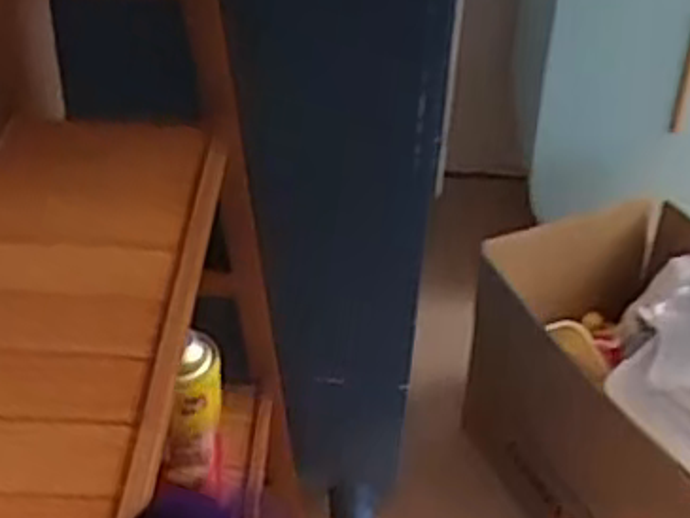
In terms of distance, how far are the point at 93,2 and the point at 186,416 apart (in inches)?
13.91

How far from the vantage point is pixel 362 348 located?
115.7 centimetres

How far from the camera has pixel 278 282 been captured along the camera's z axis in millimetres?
1071

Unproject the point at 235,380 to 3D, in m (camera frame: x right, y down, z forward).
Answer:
(-0.123, 0.137, 1.192)

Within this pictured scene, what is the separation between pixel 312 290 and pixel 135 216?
272mm

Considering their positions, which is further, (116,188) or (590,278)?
(590,278)

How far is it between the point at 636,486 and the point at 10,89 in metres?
1.288

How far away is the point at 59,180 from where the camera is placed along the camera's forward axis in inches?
34.55

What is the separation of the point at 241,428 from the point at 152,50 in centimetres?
41.9

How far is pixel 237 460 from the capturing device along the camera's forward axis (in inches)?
43.76

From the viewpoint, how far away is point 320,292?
3.530ft

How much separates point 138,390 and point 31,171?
265mm

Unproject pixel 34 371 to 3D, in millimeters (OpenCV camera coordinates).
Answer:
(-205, 75, 712)

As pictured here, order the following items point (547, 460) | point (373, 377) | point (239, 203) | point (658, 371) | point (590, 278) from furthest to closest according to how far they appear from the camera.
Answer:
1. point (590, 278)
2. point (547, 460)
3. point (658, 371)
4. point (373, 377)
5. point (239, 203)

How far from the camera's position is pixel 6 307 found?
74.7cm

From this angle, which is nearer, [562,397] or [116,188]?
[116,188]

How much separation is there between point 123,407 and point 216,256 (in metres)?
0.370

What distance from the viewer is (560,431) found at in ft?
5.794

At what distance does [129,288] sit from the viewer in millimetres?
760

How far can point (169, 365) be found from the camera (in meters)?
0.741

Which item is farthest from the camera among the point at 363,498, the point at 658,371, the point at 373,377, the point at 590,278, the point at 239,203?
the point at 590,278

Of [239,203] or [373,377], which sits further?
[373,377]

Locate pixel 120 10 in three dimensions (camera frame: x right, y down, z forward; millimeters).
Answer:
(-182, -202, 867)
